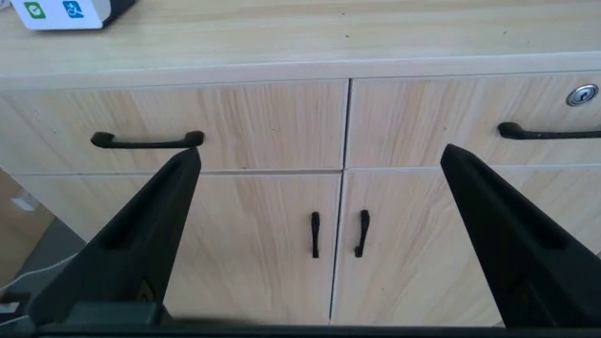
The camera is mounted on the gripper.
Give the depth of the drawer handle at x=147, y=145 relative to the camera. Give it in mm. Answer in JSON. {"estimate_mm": 368}
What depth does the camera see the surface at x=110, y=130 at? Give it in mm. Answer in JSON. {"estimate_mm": 368}
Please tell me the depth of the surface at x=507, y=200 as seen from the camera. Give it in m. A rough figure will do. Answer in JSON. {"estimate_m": 0.09}
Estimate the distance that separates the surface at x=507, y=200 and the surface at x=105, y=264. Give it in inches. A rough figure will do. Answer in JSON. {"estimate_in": 4}
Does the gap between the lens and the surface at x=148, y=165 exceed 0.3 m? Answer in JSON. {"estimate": true}
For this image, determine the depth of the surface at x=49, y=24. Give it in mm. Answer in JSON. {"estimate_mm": 354}
